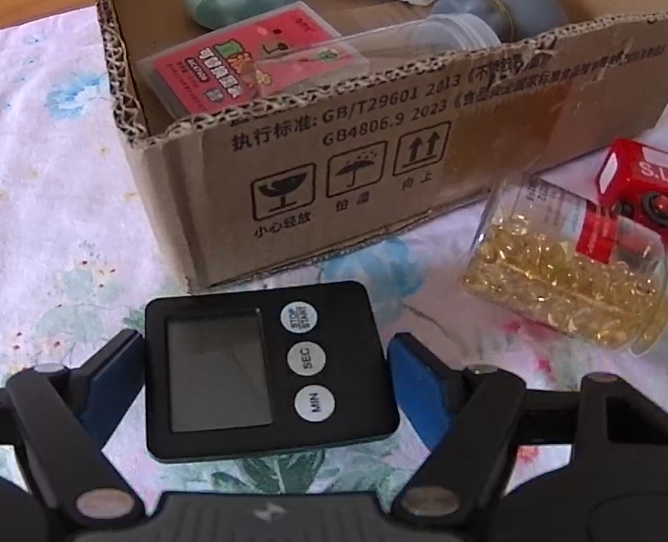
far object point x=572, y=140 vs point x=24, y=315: point x=572, y=140
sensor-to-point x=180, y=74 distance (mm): 213
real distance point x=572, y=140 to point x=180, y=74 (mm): 170
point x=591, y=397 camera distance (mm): 89
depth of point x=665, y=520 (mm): 53
